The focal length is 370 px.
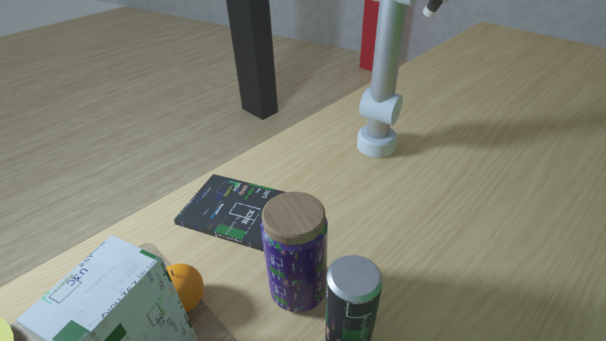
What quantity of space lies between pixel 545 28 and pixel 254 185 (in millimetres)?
2541

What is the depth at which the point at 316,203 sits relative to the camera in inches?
16.10

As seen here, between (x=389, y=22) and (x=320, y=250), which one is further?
(x=389, y=22)

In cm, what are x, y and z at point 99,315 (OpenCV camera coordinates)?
(-16.6, 11.8, 29.8)

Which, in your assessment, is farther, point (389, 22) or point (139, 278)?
point (389, 22)

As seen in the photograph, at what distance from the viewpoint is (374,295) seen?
0.338 m

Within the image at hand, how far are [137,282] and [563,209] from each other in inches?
24.51

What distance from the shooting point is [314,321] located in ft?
1.503

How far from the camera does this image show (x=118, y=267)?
1.095 ft

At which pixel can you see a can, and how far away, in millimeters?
[352,302], 336 millimeters

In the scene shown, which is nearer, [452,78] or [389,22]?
[389,22]

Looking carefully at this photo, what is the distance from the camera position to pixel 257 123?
2.292 meters

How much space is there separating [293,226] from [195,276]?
161 mm

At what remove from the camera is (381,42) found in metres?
0.585

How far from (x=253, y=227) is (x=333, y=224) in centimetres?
12.5

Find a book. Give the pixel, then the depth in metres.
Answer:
[228,210], 0.593 metres

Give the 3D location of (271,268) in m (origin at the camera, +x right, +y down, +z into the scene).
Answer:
(-0.037, 0.112, 0.424)

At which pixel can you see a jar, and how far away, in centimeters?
[295,250], 38.4 centimeters

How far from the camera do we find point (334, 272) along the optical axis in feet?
1.165

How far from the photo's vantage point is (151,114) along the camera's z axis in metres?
2.421
